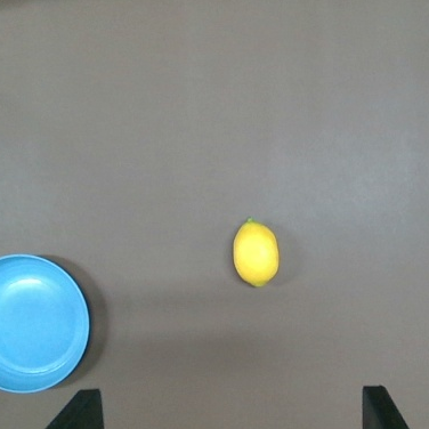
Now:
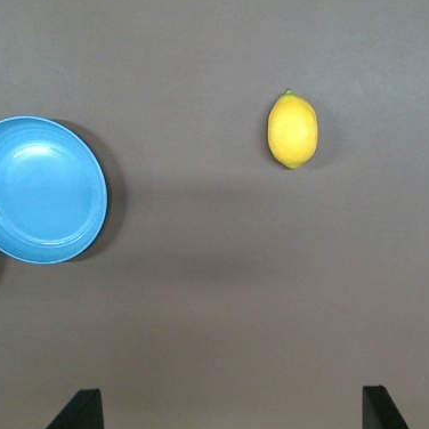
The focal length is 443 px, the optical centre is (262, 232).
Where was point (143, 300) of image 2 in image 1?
[124, 423]
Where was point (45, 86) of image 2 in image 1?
[35, 226]
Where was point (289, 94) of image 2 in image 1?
[250, 221]
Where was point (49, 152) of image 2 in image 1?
[37, 284]
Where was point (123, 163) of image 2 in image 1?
[105, 291]
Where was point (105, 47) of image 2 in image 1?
[89, 191]
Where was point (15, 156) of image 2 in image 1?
[5, 291]
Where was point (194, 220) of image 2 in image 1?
[172, 340]
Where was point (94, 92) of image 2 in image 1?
[78, 230]
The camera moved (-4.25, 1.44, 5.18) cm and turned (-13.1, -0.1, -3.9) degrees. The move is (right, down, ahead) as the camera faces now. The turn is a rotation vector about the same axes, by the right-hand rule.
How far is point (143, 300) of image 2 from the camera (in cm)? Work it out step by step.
Match in image 1: (124, 423)
Lens distortion: small
Corrected for the turn = (124, 423) rotated by (13.1, 0.1, 3.9) degrees = (125, 303)
Shift in x = 125 − 143 = -18 px
Pixels from centre = 125 − 262 = -137 px
Depth = (focal length × move right − pixels from centre × move ahead) ÷ shift = (443 × (-4.25) − (-137) × 5.18) ÷ (-18) = (-1882.75 − (-709.66)) ÷ (-18) = -1173.09 ÷ (-18) = 65.2 cm
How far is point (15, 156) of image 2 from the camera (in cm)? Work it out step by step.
Match in image 1: (5, 291)
Lens distortion: small
Corrected for the turn = (5, 291) rotated by (13.1, 0.1, 3.9) degrees = (6, 172)
Shift in y = 172 − 156 = 16 px
Pixels from centre = 172 − 232 = -60 px
Depth = (focal length × move down − pixels from centre × move ahead) ÷ shift = (443 × 1.44 − (-60) × 5.18) ÷ 16 = (637.92 − (-310.8)) ÷ 16 = 948.72 ÷ 16 = 59.3 cm
